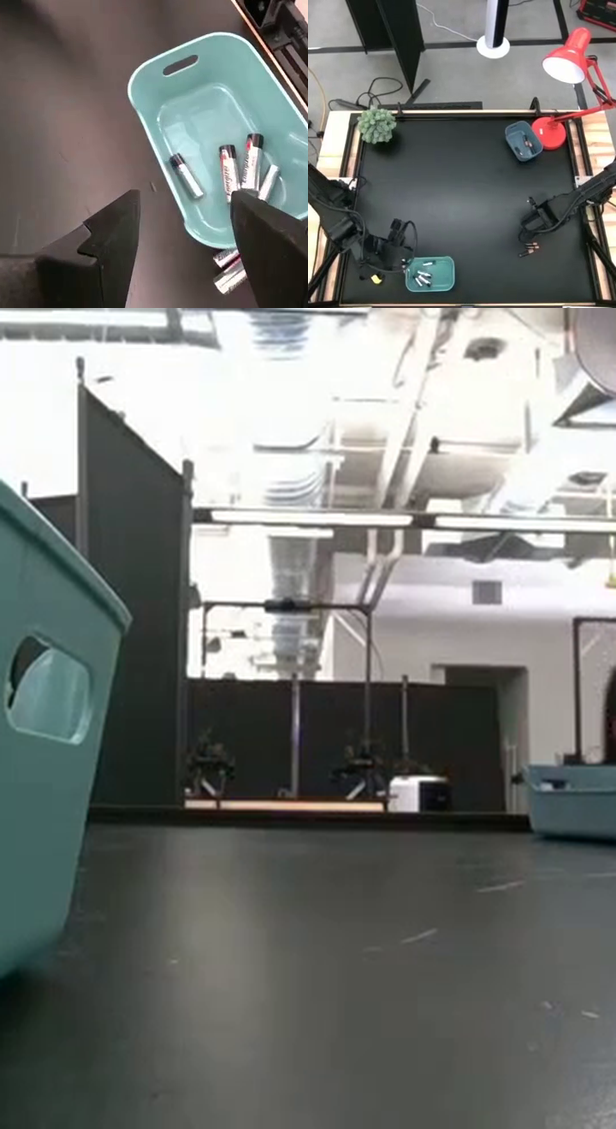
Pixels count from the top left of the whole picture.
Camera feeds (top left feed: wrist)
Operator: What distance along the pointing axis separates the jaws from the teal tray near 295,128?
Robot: 10.0cm
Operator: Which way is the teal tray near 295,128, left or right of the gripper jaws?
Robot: right
